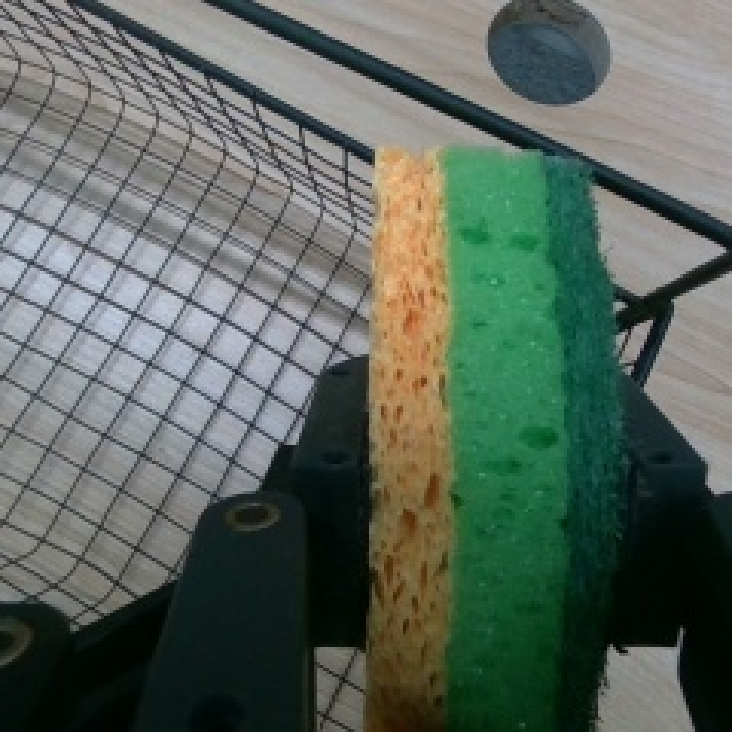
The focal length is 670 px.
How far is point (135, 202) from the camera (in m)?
0.230
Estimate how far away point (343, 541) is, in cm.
7.6
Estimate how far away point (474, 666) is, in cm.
6.8
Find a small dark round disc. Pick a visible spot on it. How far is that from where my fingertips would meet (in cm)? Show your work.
Where the fingertips would meet: at (466, 404), depth: about 11.2 cm
Small dark round disc: at (547, 47), depth: about 26.9 cm
Ahead = object depth - fingertip depth = 26.9 - 11.2 = 15.7 cm
Right of the fingertips: about 4.6 cm
Down from the fingertips: about -13.6 cm
Straight-line distance = sqrt(ahead^2 + right^2 + down^2) = sqrt(15.7^2 + 4.6^2 + (-13.6)^2) = 21.3 cm
